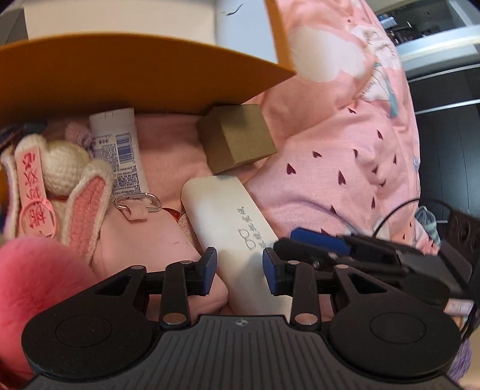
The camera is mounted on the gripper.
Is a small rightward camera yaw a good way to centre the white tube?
no
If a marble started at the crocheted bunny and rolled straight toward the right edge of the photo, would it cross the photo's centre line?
yes
